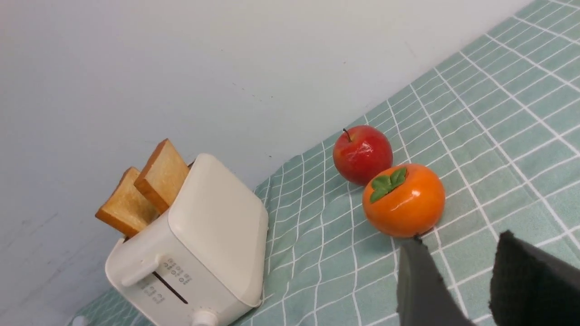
Question: Would shifting the persimmon a little to the right in the picture bring it closer to the toaster there?
Answer: no

Question: If someone meant to list the toaster and the persimmon from left to right but mistakenly went right to left, which would they name first, the persimmon or the toaster?
Answer: the persimmon

